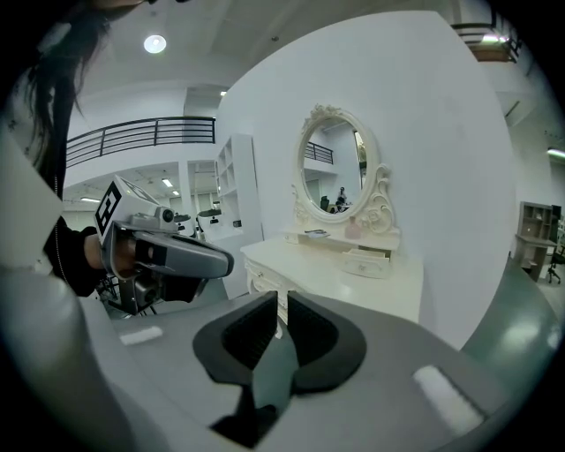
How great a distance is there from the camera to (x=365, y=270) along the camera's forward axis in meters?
0.412

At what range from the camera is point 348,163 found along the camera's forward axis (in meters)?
0.640

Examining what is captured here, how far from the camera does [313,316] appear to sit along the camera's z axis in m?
0.070

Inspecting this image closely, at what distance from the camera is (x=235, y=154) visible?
1.349 m

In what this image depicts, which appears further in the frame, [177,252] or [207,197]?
[207,197]

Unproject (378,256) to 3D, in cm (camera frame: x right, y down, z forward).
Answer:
(38.0, 12.4, 45.7)

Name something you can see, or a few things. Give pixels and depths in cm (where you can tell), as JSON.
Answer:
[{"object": "shelf", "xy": [329, 237], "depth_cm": 65.8}, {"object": "mirror", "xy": [333, 174]}]

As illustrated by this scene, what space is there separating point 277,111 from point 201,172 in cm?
394.4

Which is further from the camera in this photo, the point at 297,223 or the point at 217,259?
the point at 297,223

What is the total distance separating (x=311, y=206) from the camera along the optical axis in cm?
86.8

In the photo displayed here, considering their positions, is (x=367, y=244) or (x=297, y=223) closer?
(x=367, y=244)

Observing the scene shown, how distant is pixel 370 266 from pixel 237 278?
1434 millimetres

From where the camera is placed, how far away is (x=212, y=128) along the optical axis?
3036mm

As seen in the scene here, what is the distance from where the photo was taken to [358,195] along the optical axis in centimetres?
62.2

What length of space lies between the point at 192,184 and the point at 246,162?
3469 millimetres

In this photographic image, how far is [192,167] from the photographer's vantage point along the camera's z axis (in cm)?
328.7

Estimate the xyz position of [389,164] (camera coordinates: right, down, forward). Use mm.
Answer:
(474, -269, 467)

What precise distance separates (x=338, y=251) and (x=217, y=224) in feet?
7.932
